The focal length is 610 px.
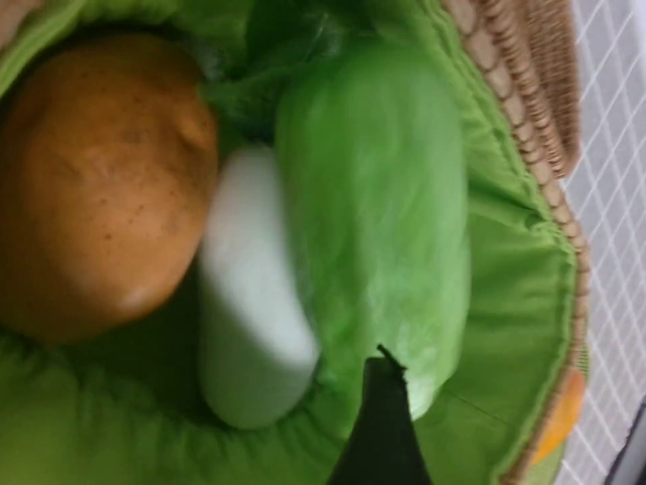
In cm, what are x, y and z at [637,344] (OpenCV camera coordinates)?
(42.3, 13.7, 83.0)

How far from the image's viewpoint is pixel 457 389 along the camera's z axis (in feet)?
0.912

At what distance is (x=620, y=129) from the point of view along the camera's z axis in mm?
600

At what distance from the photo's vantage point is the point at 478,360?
27.7 centimetres

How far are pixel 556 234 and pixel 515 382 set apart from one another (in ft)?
0.238

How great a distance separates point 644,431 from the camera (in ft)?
3.244

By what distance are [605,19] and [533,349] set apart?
366mm

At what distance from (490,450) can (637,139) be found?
1.601 feet

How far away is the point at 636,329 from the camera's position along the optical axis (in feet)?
2.664

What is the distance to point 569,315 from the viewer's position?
262 millimetres

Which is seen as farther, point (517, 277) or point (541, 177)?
point (517, 277)

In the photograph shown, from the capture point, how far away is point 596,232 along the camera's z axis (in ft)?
2.055

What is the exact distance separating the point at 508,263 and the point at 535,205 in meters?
0.042

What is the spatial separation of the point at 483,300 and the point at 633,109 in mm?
440

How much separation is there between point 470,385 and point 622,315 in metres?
0.560

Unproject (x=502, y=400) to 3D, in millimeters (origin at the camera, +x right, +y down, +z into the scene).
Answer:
(79, 70, 272)

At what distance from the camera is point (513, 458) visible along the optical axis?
26.1 centimetres

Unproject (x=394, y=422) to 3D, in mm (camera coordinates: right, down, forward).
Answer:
(10, 26, 88)

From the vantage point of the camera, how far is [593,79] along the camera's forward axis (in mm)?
531
